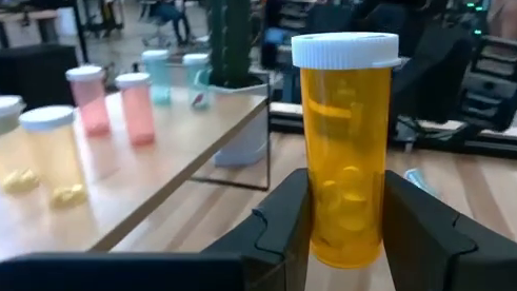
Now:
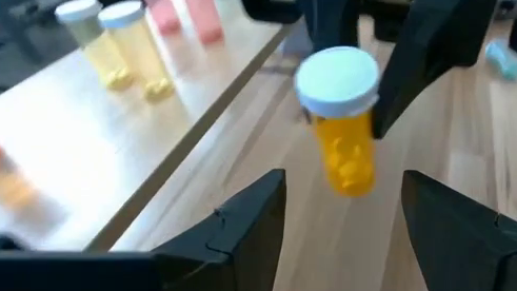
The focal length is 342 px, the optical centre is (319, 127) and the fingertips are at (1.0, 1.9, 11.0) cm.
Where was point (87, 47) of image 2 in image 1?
out of view
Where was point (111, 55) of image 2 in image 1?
[20, 155]
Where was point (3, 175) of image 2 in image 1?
out of view
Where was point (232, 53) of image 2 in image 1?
[163, 159]
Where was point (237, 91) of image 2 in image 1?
[164, 197]
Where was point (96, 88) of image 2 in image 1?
out of view
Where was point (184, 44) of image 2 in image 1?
[110, 148]
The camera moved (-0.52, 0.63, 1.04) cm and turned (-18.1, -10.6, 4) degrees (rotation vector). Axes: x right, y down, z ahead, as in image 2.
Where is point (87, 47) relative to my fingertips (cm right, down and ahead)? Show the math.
In image 1: out of view, so can't triangulate
Estimated depth ≈ 24.2 cm
Right of the camera ≈ -16.6 cm
Down from the camera ≈ -5.7 cm
Offset = (right, down, depth) − fingertips = (-16.6, -5.7, 24.2) − (1.0, 1.9, 11.0) = (-17.6, -7.6, 13.2) cm
Between the fingers? no
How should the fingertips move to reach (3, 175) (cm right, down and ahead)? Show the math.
In image 1: out of view, so can't triangulate
Estimated depth ≈ 19.5 cm
Right of the camera ≈ -18.2 cm
Down from the camera ≈ 2.8 cm
Offset = (right, down, depth) − fingertips = (-18.2, 2.8, 19.5) − (1.0, 1.9, 11.0) = (-19.2, 0.9, 8.5) cm
Between the fingers? no
